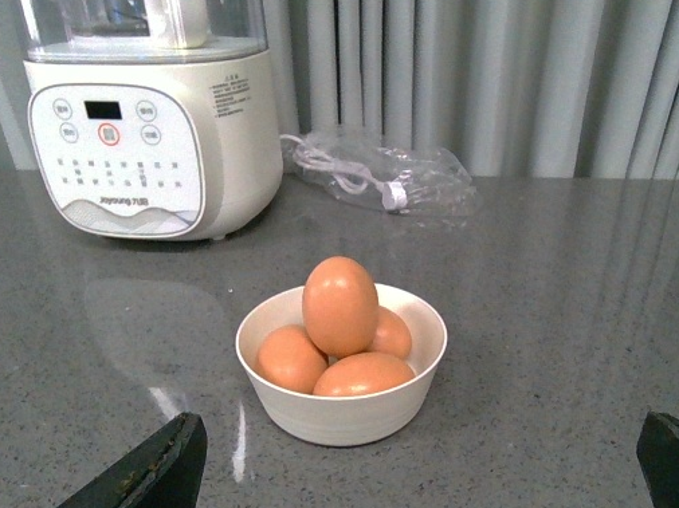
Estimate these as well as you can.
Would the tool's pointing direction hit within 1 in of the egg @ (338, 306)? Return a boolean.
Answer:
False
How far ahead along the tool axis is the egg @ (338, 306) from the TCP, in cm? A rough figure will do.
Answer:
17 cm or so.
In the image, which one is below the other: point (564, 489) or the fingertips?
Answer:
Point (564, 489) appears below the fingertips in the image.
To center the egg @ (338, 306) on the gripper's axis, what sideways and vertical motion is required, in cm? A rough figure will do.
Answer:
The gripper should go 2 cm to the left and 7 cm down.
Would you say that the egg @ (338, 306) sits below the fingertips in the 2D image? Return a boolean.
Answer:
False.
